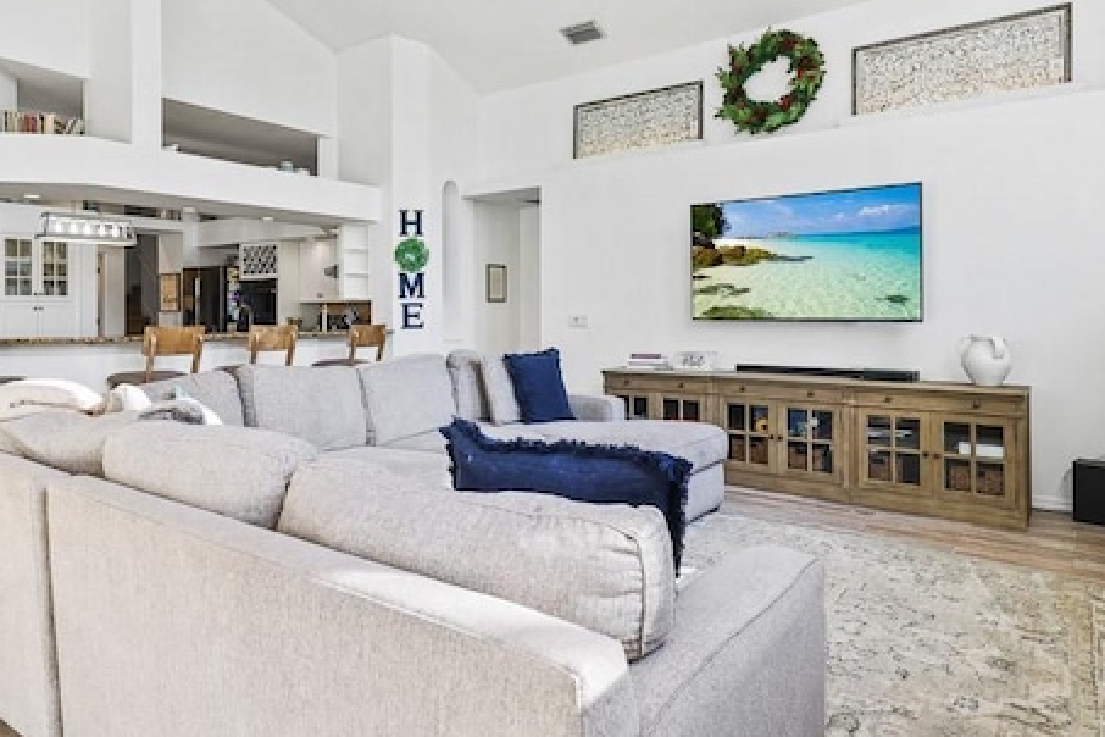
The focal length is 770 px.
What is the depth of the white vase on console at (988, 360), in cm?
422.9
